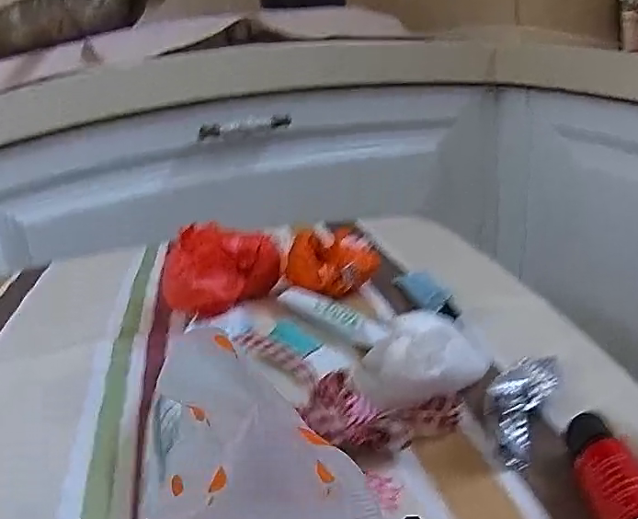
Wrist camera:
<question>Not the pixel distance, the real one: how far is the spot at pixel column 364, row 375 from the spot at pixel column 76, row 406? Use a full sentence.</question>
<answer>Taking depth into account, the spot at pixel column 364, row 375 and the spot at pixel column 76, row 406 are 140 millimeters apart.</answer>
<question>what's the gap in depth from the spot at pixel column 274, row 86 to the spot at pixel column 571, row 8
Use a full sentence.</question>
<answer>The distance from the camera to the spot at pixel column 571, row 8 exceeds that to the spot at pixel column 274, row 86 by 237 millimeters.</answer>
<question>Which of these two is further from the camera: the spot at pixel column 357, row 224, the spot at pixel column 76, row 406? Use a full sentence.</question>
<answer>Seen from the camera, of the spot at pixel column 357, row 224 and the spot at pixel column 76, row 406 the further one is the spot at pixel column 357, row 224.</answer>
